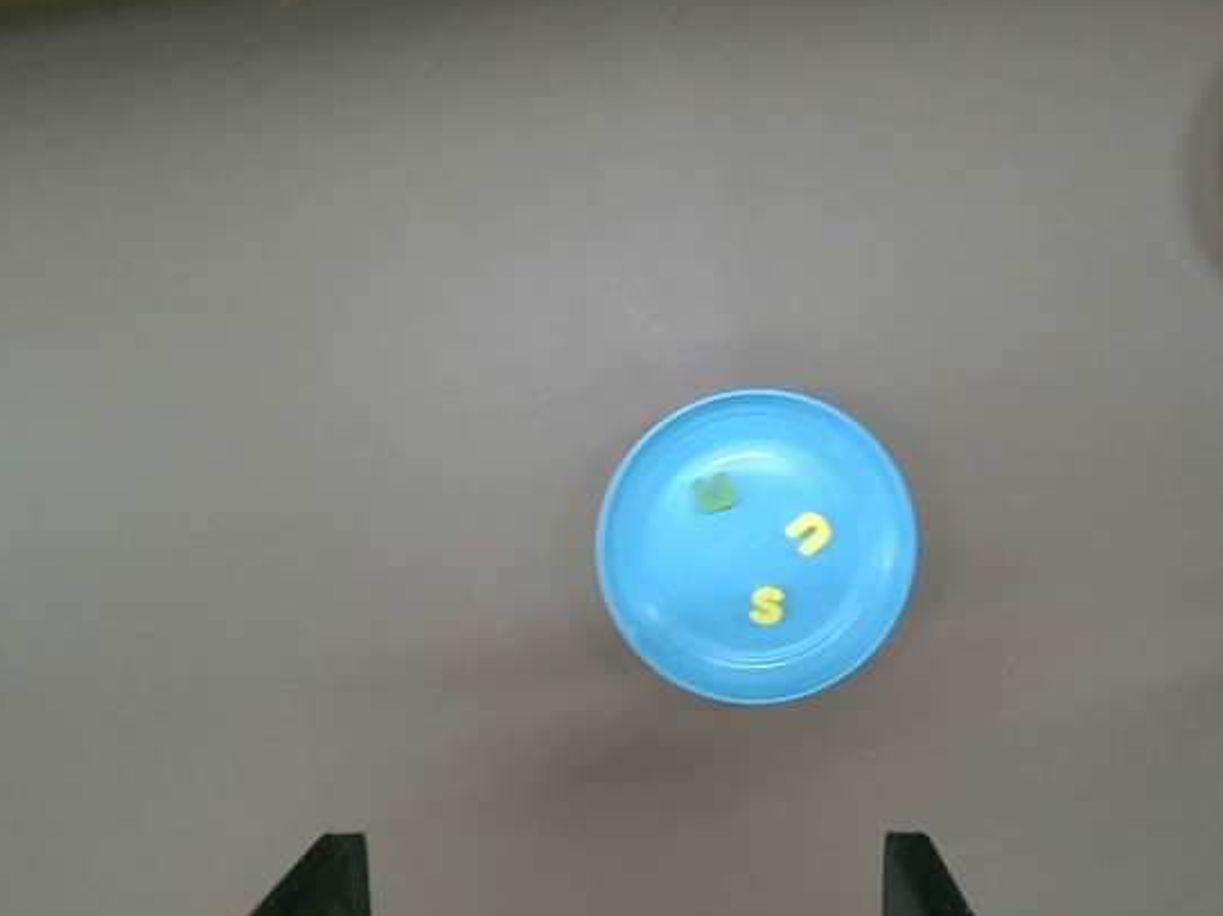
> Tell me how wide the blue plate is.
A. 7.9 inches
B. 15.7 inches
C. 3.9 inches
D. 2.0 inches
A.
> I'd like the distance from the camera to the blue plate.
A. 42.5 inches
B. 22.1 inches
B.
